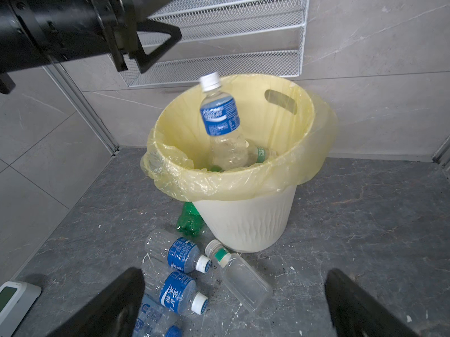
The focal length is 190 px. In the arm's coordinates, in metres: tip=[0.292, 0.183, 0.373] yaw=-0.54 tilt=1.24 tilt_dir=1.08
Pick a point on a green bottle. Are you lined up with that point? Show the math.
Green bottle: pixel (190, 222)
Spot straight below the gripper: below the image
Gap right in the image ≈ -0.150 m
Gap up in the image ≈ 0.210 m
Image right, in the arm's axes = (cos(yaw), sin(yaw)) = (cos(-0.54), sin(-0.54)) = (0.858, -0.514)
Image up, in the arm's axes = (-sin(yaw), cos(yaw)) = (0.514, 0.858)
Move = gap right × image right + gap up × image up = -0.150 × (0.858, -0.514) + 0.210 × (0.514, 0.858) = (-0.021, 0.257) m
Target = tip + move = (0.292, 0.183) + (-0.021, 0.257) = (0.271, 0.440) m
Length of the move = √((-0.021)² + 0.257²) = 0.258 m
Lined up (within 0.02 m)? 0.258 ≥ 0.02, so no
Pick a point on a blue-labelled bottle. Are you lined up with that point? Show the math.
Blue-labelled bottle: pixel (173, 249)
Spot straight below the gripper: below the image
Gap right in the image ≈ -0.177 m
Gap up in the image ≈ 0.145 m
Image right, in the arm's axes = (cos(yaw), sin(yaw)) = (cos(-0.54), sin(-0.54)) = (0.858, -0.514)
Image up, in the arm's axes = (-sin(yaw), cos(yaw)) = (0.514, 0.858)
Move = gap right × image right + gap up × image up = -0.177 × (0.858, -0.514) + 0.145 × (0.514, 0.858) = (-0.077, 0.215) m
Target = tip + move = (0.292, 0.183) + (-0.077, 0.215) = (0.215, 0.398) m
Length of the move = √((-0.077)² + 0.215²) = 0.228 m
Lined up (within 0.02 m)? 0.228 ≥ 0.02, so no
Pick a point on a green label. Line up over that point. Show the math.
Green label: pixel (222, 252)
Spot straight below the gripper: below the image
Gap right in the image ≈ -0.069 m
Gap up in the image ≈ 0.140 m
Image right, in the arm's axes = (cos(yaw), sin(yaw)) = (cos(-0.54), sin(-0.54)) = (0.858, -0.514)
Image up, in the arm's axes = (-sin(yaw), cos(yaw)) = (0.514, 0.858)
Move = gap right × image right + gap up × image up = -0.069 × (0.858, -0.514) + 0.140 × (0.514, 0.858) = (0.013, 0.156) m
Target = tip + move = (0.292, 0.183) + (0.013, 0.156) = (0.305, 0.339) m
Length of the move = √(0.013² + 0.156²) = 0.157 m
Lined up before moving (within 0.02 m)? 0.157 ≥ 0.02, so no
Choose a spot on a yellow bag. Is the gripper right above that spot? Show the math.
Yellow bag: pixel (288, 121)
Spot straight below the gripper: below the image
Gap right in the image ≈ 0.099 m
Gap up in the image ≈ 0.310 m
Image right, in the arm's axes = (cos(yaw), sin(yaw)) = (cos(-0.54), sin(-0.54)) = (0.858, -0.514)
Image up, in the arm's axes = (-sin(yaw), cos(yaw)) = (0.514, 0.858)
Move = gap right × image right + gap up × image up = 0.099 × (0.858, -0.514) + 0.310 × (0.514, 0.858) = (0.244, 0.215) m
Target = tip + move = (0.292, 0.183) + (0.244, 0.215) = (0.536, 0.398) m
Length of the move = √(0.244² + 0.215²) = 0.325 m
Lined up (within 0.02 m)? 0.325 ≥ 0.02, so no
